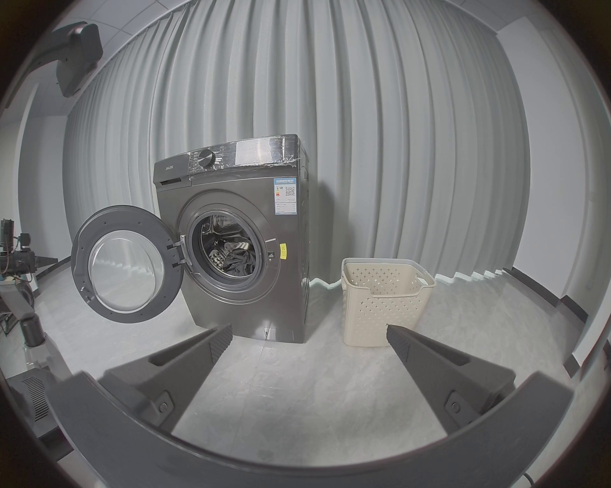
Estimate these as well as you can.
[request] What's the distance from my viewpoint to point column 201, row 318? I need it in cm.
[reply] roughly 71.9 cm
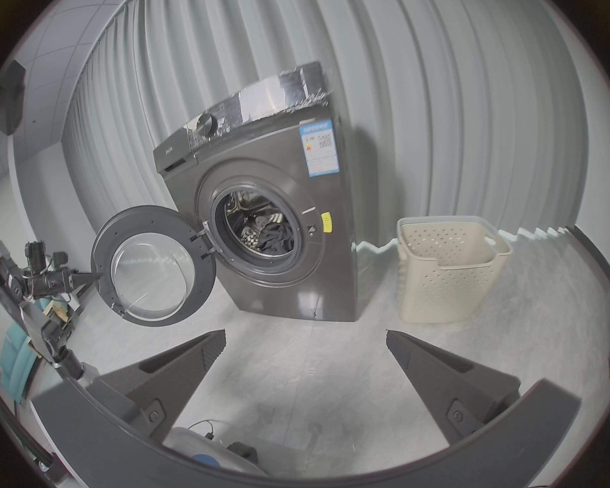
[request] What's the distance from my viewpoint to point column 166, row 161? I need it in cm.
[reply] roughly 42.4 cm
